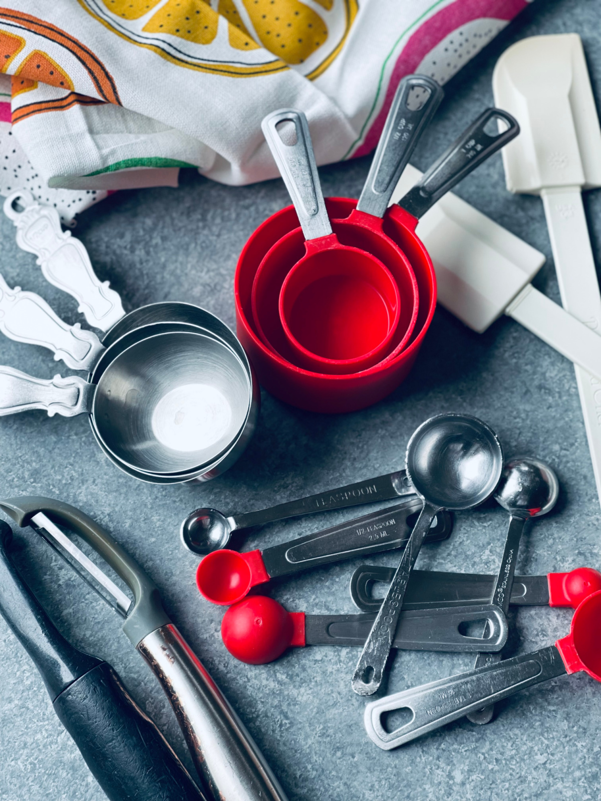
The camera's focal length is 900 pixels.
The physical length of the red plastic measuring spoon @ (300, 629) comes to roughly 12.6 cm.
Physically, the metal measuring spoon @ (440, 484) is about 13.7 cm in length.
The actual length of the black handled measuring spoon @ (312, 551) is close to 11.8 cm.
Looking through the camera, the red nested measuring cup @ (330, 272) is about 42.1 cm away.
